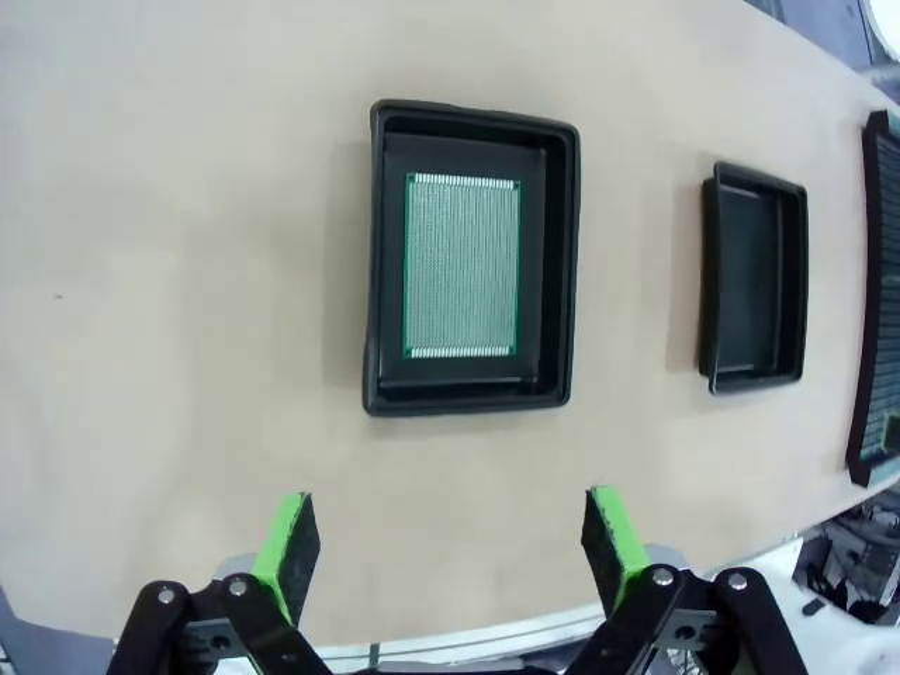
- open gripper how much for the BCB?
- Around 7.9 centimeters.
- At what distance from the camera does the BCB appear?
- Around 33.4 centimeters.
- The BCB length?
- Around 12.2 centimeters.
